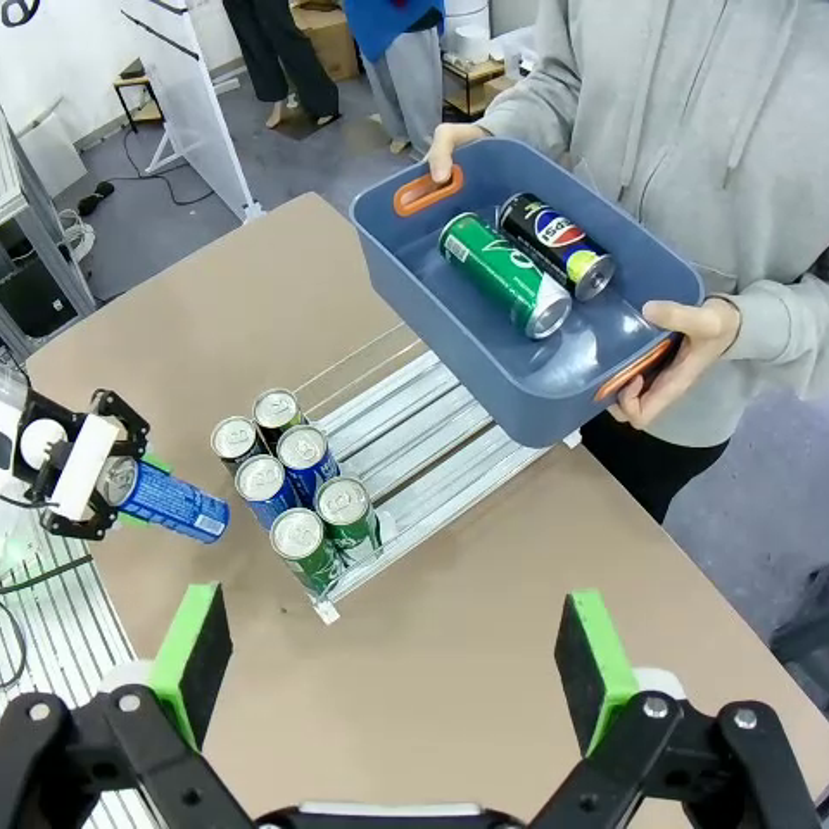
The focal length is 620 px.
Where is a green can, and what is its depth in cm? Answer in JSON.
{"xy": [301, 543], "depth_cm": 57.8}
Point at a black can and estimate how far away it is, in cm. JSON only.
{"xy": [558, 242], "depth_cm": 53.3}
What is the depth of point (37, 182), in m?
2.115
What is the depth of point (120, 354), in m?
0.920
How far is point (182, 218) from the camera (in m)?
2.435
